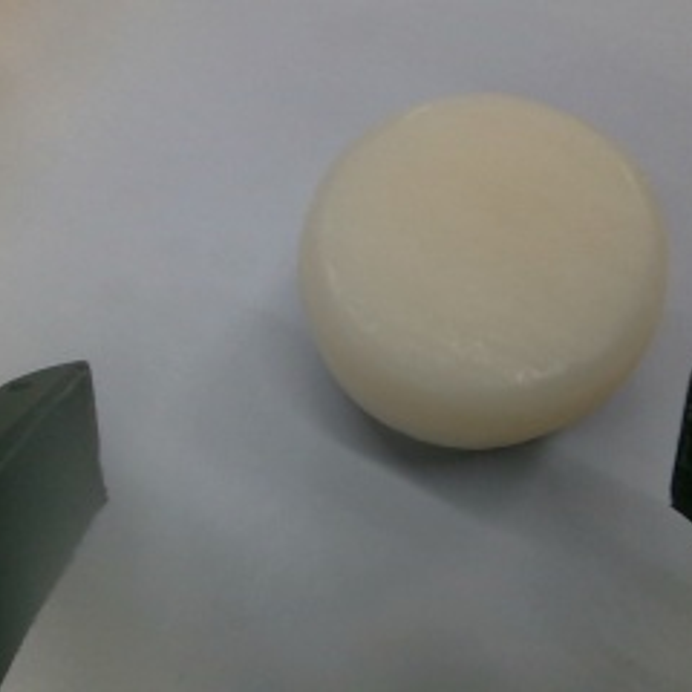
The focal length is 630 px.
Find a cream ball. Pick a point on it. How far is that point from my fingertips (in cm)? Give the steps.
Where the fingertips would meet: pixel (377, 382), depth: about 11.2 cm
Cream ball: pixel (482, 266), depth: about 10.4 cm
Ahead = object depth - fingertip depth = 10.4 - 11.2 = -0.8 cm
Right of the fingertips: about 1.7 cm
Down from the fingertips: about -2.0 cm
Distance = sqrt(ahead^2 + right^2 + down^2) = sqrt((-0.8)^2 + 1.7^2 + (-2.0)^2) = 2.7 cm
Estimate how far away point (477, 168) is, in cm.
11.0
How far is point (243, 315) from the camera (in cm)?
14.7
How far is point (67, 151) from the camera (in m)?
0.168
